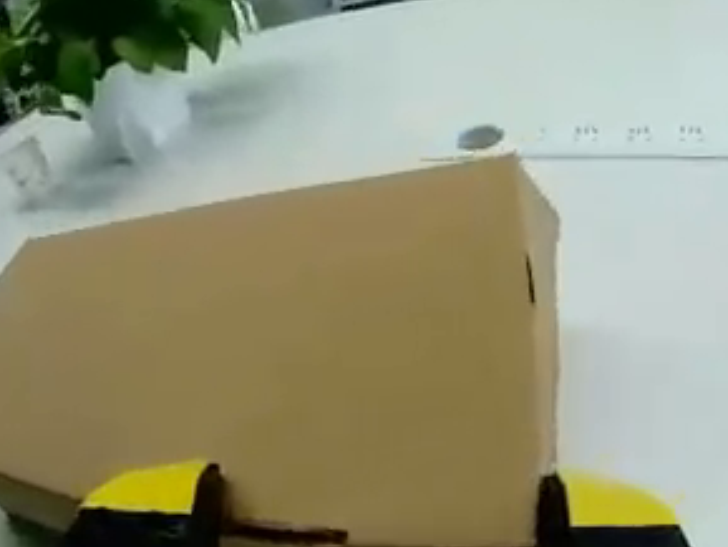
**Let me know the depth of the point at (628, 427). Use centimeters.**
19.5 cm, roughly.

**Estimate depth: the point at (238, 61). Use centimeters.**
I'd say 92.8 cm.

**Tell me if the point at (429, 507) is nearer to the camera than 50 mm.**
no

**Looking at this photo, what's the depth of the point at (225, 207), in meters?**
Roughly 0.208 m from the viewpoint.

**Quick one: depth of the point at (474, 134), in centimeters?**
Looks like 42.5 cm.

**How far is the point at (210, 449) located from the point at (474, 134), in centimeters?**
Close to 36.2 cm.

